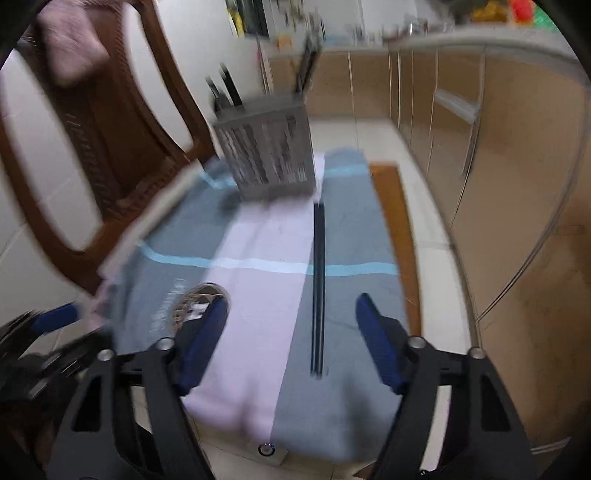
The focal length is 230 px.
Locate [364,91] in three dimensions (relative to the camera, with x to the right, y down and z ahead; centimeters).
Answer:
(66.5, -138.4, 171.3)

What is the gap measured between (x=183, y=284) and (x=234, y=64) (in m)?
1.56

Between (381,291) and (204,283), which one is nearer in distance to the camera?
(381,291)

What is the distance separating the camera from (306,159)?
1.034 ft

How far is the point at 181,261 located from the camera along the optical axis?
0.30 meters

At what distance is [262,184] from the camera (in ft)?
1.15

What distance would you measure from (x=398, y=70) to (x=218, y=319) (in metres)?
1.96

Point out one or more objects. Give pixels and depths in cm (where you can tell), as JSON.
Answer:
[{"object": "pink towel", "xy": [70, 48]}, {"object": "grey perforated utensil holder", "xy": [268, 151], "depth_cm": 31.0}]

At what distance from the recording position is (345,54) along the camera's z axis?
1.48 meters

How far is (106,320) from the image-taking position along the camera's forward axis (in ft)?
0.71

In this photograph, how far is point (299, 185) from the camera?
346mm

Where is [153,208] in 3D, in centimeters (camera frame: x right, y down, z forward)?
(-26.5, -5.9, 37.4)

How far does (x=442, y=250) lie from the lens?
726 mm

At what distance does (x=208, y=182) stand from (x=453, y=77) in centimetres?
89.4

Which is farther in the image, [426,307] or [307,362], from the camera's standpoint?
[426,307]

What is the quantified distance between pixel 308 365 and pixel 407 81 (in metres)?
1.64

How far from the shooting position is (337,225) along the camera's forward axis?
28.5 cm

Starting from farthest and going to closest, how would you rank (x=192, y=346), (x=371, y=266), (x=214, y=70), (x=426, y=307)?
(x=214, y=70) > (x=426, y=307) > (x=371, y=266) > (x=192, y=346)
